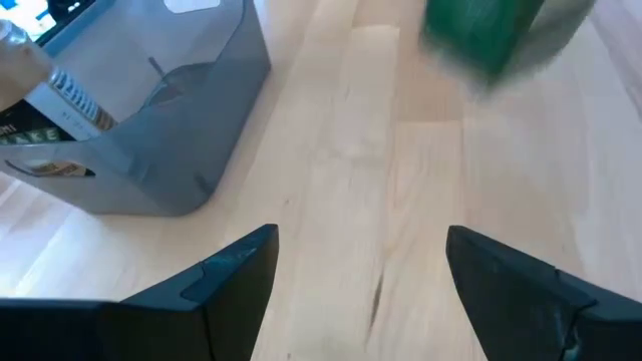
Along the camera's viewing axis, the spot at pixel column 127, row 66 is 0.303 meters out.
Measured in 3D, the distance from the spot at pixel column 603, row 181 to the spot at pixel column 384, row 278 is 0.127 meters.
The spot at pixel column 17, row 170 appears at a camera distance of 0.194 meters.
Relative to the camera, the spot at pixel column 601, row 102 sits at a depth of 0.200 meters.
In the real scene, the spot at pixel column 127, row 66 and the spot at pixel column 17, row 170 are separated by 0.150 meters, point to point.
